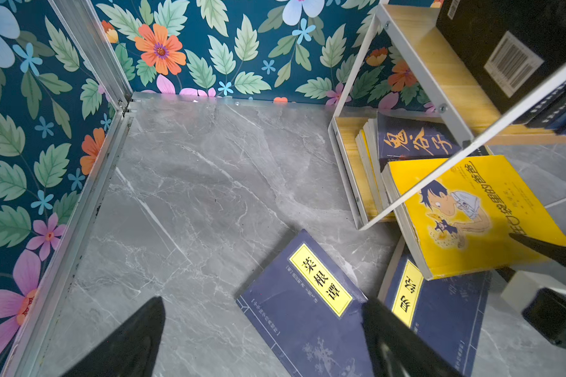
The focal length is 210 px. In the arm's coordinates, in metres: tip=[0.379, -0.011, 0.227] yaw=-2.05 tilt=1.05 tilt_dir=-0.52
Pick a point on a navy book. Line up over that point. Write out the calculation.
Navy book: pixel (302, 309)
Where the gripper would land: (249, 330)
Gap right in the picture ≈ 0.067 m
Gap up in the picture ≈ 0.020 m
Picture right, in the arm's axes = (cos(yaw), sin(yaw)) = (cos(-2.05), sin(-2.05)) = (-0.461, -0.887)
Picture up, in the arm's axes = (-sin(yaw), cos(yaw)) = (0.887, -0.461)
Move = gap right × picture right + gap up × picture up = 0.067 × (-0.461, -0.887) + 0.020 × (0.887, -0.461) = (-0.013, -0.069) m
Goal = tip + move = (0.379, -0.011) + (-0.013, -0.069) = (0.366, -0.080) m
Distance to move = √((-0.013)² + (-0.069)²) = 0.070 m
Lined up to begin with (within 0.02 m)? 0.070 ≥ 0.02, so no
